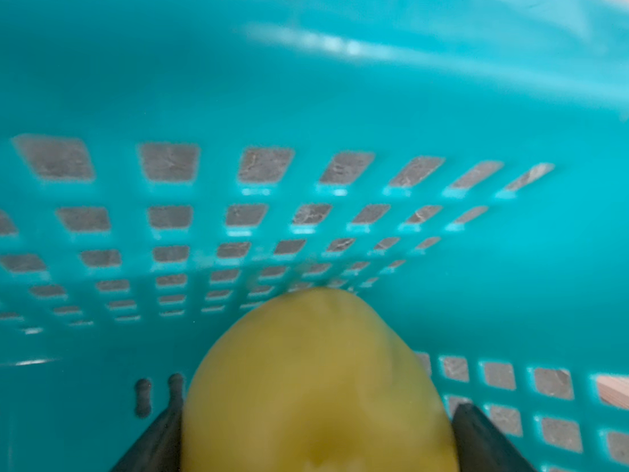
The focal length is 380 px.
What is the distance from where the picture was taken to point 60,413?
10.5 cm

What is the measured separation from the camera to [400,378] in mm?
85

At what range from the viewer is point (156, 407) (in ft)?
0.373

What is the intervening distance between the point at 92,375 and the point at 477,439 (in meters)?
0.100

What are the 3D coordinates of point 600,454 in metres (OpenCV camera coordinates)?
(0.064, 0.045, 0.087)

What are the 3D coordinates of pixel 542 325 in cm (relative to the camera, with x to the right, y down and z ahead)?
(5.5, 2.0, 9.4)

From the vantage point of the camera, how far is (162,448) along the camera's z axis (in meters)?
0.080

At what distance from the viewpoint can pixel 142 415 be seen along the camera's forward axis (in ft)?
0.371

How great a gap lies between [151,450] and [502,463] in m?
0.069

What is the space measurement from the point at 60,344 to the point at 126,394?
0.075ft

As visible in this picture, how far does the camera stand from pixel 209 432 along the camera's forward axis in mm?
78

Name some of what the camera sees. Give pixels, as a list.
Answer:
- teal perforated plastic basket (363, 81)
- pale yellow oval potato (317, 435)

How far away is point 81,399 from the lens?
0.107 meters

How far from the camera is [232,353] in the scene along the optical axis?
3.30 inches
